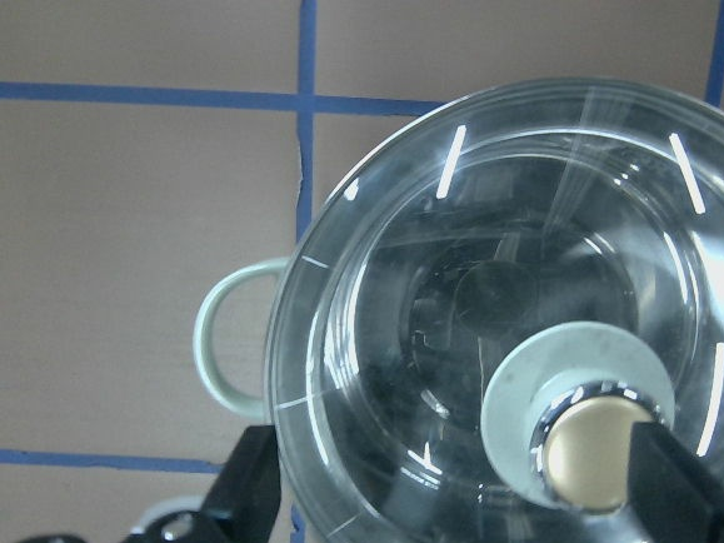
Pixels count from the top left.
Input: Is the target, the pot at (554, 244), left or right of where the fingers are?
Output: Right
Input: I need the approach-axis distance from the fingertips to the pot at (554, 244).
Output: 191 mm
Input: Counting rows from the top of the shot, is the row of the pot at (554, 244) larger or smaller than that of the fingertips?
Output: Smaller
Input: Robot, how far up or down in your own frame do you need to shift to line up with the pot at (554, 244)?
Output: 32 mm up
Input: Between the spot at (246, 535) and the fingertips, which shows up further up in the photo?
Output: The fingertips
